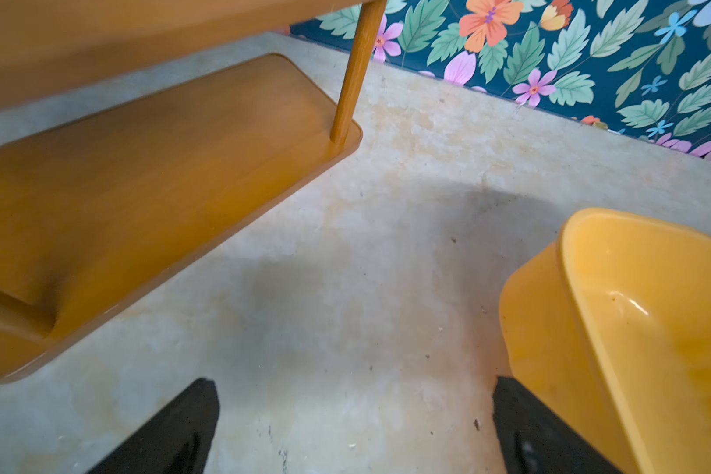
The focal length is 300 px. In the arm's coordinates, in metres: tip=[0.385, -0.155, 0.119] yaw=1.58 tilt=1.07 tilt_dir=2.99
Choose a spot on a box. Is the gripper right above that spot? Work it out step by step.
Box: at (683, 348)
Going straight down, the gripper lands at: (319, 408)
Gap right in the image ≈ 0.286 m
Gap up in the image ≈ 0.038 m
Image right, in the arm's axes = (cos(yaw), sin(yaw)) = (cos(1.58), sin(1.58)) = (-0.009, 1.000)
Image up, in the arm's axes = (-sin(yaw), cos(yaw)) = (-1.000, -0.009)
Move = gap right × image right + gap up × image up = 0.286 × (-0.009, 1.000) + 0.038 × (-1.000, -0.009) = (-0.041, 0.286) m
New position = tip + move = (0.385, -0.155) + (-0.041, 0.286) = (0.344, 0.131) m
Distance to move = √((-0.041)² + 0.286²) = 0.289 m
Lined up (within 0.02 m)? 0.289 ≥ 0.02, so no
